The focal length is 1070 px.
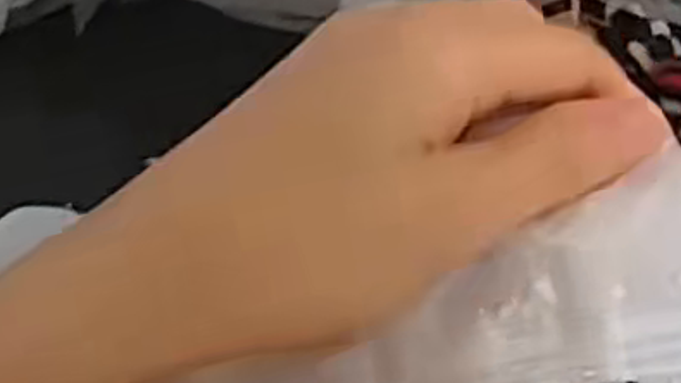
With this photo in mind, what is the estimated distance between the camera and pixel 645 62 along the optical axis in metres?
0.476

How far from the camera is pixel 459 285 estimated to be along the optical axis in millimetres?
232

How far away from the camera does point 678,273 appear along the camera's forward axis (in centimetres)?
21.5

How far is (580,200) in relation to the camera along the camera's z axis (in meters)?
0.230

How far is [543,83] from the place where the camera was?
9.22 inches

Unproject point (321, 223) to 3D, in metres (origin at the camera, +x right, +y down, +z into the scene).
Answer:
(-0.004, 0.006, 0.207)

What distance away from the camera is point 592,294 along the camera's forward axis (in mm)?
218

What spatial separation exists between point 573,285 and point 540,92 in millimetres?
44

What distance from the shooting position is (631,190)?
23.1cm

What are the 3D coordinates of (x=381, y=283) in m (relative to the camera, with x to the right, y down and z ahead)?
(0.008, 0.018, 0.210)

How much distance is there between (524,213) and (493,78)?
0.096 ft

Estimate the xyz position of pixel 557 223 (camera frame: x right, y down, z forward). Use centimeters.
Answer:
(4.6, 0.7, 22.7)

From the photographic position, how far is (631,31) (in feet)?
1.567

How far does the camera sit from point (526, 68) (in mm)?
232
